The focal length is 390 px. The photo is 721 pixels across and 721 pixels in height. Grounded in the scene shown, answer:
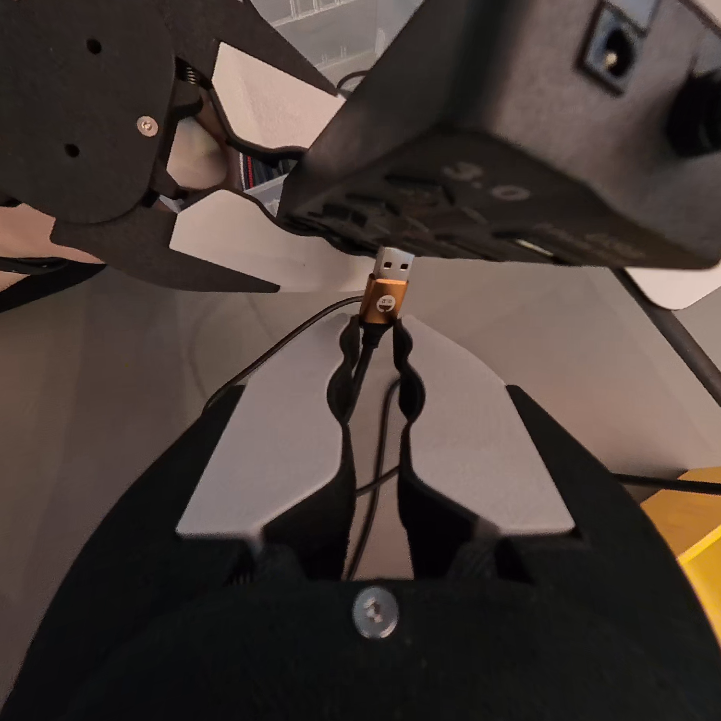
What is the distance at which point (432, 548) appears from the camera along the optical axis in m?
0.290

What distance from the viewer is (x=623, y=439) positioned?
1.043 feet

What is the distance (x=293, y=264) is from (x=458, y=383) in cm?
8.5

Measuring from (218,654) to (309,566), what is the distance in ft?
0.879

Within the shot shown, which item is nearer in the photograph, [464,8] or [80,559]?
[464,8]

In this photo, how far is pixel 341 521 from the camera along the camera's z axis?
8.0 centimetres

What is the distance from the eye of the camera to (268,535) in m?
0.066

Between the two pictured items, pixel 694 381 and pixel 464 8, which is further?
pixel 694 381

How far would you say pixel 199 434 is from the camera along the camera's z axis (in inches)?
3.34

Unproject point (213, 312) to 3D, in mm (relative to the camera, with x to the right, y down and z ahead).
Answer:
(-126, -42, 340)

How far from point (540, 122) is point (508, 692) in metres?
0.061

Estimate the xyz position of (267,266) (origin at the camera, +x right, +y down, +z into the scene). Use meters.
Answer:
(-0.035, -0.036, 0.147)

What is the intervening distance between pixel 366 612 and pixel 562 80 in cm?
6.5

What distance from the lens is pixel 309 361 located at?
105 mm

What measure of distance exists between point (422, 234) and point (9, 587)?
1.224ft

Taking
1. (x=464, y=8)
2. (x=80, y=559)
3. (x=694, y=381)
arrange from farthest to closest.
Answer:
(x=694, y=381), (x=80, y=559), (x=464, y=8)

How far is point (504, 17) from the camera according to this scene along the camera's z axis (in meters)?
0.032

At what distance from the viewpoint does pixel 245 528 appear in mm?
67

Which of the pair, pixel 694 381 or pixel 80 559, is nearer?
pixel 80 559

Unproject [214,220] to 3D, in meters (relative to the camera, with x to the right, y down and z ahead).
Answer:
(-0.051, -0.050, 0.138)

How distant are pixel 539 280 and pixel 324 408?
12.95 inches

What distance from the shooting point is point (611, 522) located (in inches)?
2.53

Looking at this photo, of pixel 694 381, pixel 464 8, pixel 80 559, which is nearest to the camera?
pixel 464 8
